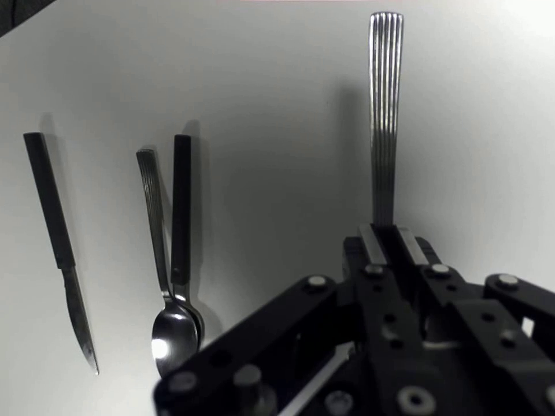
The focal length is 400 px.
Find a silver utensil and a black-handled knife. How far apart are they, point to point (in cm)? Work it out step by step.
Silver utensil: at (384, 115), depth: about 16.3 cm
Black-handled knife: at (51, 202), depth: about 31.4 cm
Difference across the image: about 23.7 cm
Depth difference = 31.4 - 16.3 = 15.1 cm
Total distance = sqrt(difference across the image^2 + depth difference^2) = sqrt(23.7^2 + 15.1^2) = 28.1 cm
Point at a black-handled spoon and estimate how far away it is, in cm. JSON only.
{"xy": [181, 208], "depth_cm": 28.5}
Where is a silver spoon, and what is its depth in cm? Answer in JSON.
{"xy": [174, 338], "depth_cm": 30.5}
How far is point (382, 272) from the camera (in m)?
0.12
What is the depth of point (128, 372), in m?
0.35
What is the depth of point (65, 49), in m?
0.28
